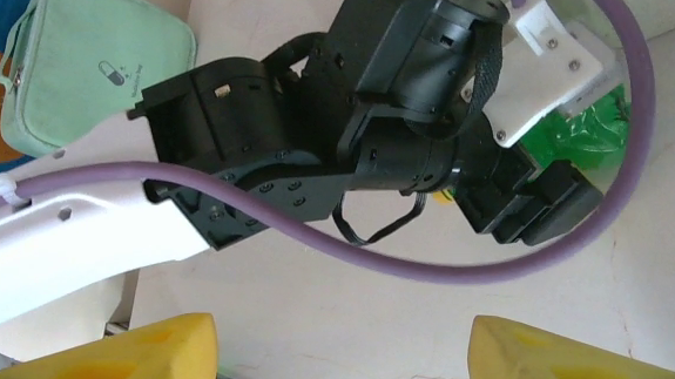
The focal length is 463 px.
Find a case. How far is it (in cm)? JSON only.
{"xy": [87, 67], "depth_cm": 62.1}
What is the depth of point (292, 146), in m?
0.19
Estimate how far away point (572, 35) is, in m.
0.23
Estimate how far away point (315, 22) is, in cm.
58.7
